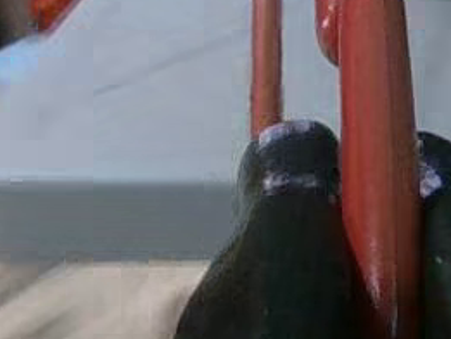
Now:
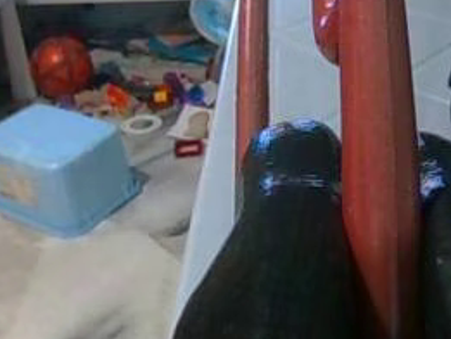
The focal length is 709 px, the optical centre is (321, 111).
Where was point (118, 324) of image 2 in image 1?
hidden
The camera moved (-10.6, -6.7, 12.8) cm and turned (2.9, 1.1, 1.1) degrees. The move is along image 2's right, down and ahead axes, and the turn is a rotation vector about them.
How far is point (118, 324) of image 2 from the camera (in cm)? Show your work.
Match in image 1: hidden, so can't triangulate
Estimated depth ≈ 123.2 cm
